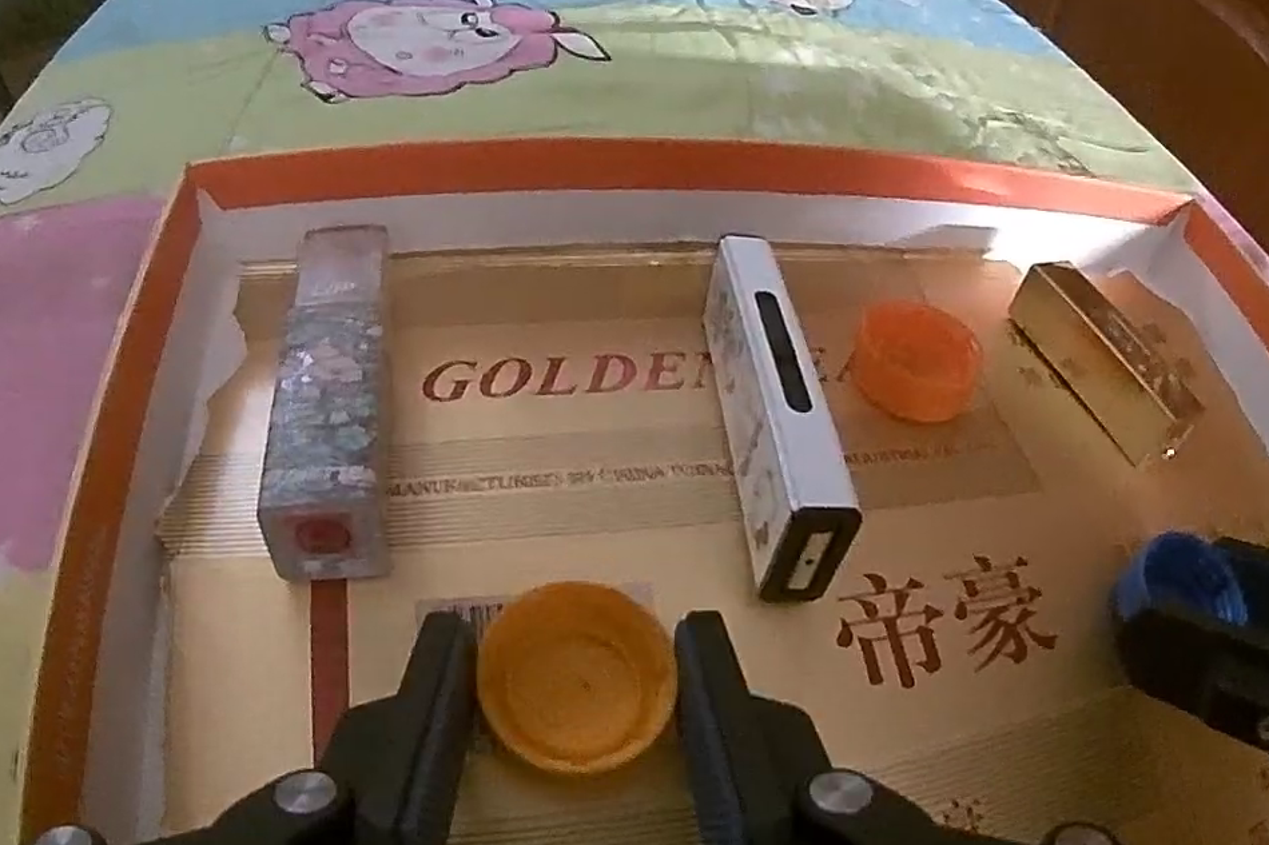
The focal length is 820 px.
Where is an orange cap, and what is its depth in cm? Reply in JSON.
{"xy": [577, 670], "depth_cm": 11.8}
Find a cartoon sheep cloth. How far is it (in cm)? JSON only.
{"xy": [355, 50], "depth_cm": 28.1}
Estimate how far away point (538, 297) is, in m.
0.188
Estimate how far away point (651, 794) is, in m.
0.116
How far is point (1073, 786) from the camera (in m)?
0.119
